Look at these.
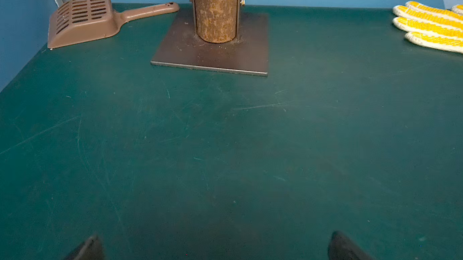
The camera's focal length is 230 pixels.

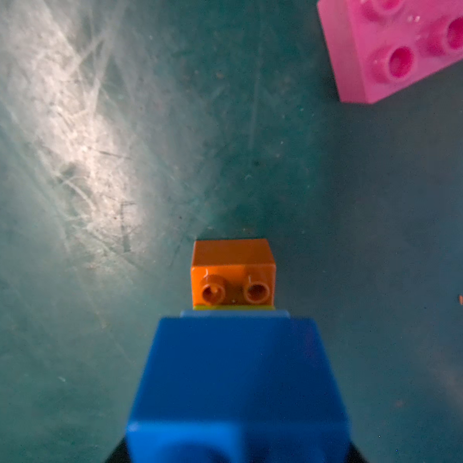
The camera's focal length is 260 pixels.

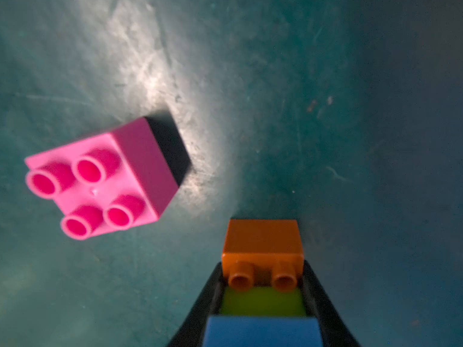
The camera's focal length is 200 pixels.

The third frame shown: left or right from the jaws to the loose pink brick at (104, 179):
Left
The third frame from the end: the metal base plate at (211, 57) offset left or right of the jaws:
0.6 centimeters to the left
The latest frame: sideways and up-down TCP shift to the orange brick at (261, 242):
0.3 centimeters to the left and 2.8 centimeters up
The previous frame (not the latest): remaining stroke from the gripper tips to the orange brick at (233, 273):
1.3 centimeters
